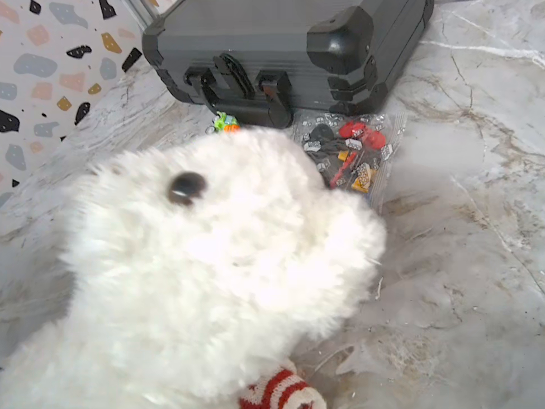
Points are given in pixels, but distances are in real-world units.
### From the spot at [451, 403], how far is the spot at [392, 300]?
0.080 m

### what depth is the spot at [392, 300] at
0.276 m

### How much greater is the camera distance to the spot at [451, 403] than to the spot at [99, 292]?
0.054 m

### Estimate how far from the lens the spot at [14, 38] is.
0.729 m

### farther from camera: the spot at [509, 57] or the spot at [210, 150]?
The spot at [509, 57]

